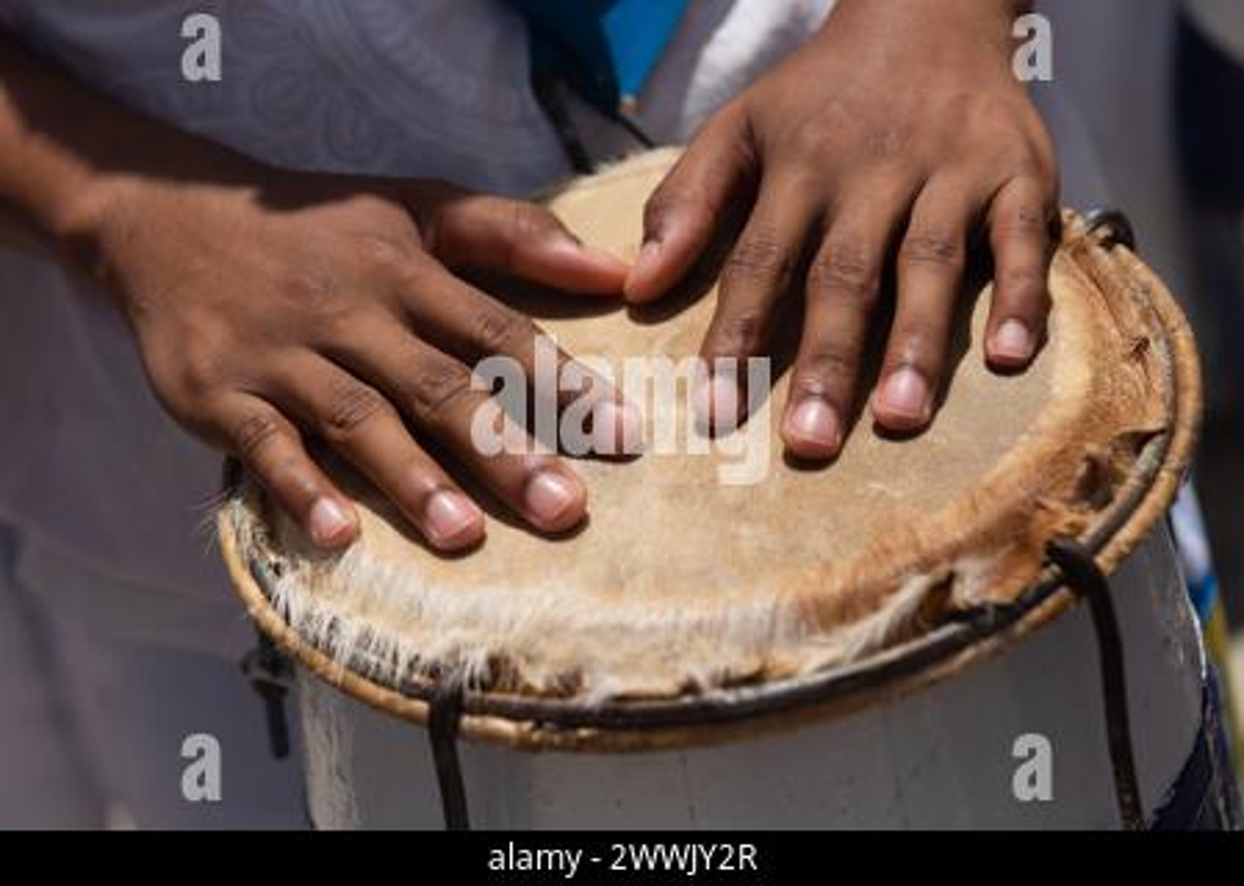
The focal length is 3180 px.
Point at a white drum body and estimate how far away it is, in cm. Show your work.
Pixel: (840, 760)
Edges: (317, 801), (1198, 710)
Apparent size = √((1198 − 317)² + (801 − 710)²) = 886 px
Physical size ≈ 28.4 cm
Depth = focal length × physical size / apparent size = 3180 × 28.4 / 886 = 101.9 cm
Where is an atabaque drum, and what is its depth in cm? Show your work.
Pixel: (785, 602)
Edges: (295, 668), (1167, 544)
Apparent size = √((1167 − 295)² + (668 − 544)²) = 881 px
Physical size ≈ 28.4 cm
Depth = focal length × physical size / apparent size = 3180 × 28.4 / 881 = 102.5 cm
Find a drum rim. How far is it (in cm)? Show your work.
Pixel: (793, 688)
Edges: (369, 704), (1176, 488)
Apparent size = √((1176 − 369)² + (704 − 488)²) = 835 px
Physical size ≈ 26.2 cm
Depth = focal length × physical size / apparent size = 3180 × 26.2 / 835 = 99.8 cm
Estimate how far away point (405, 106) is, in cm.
122.1
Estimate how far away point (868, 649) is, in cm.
99.3
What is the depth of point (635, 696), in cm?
99.2
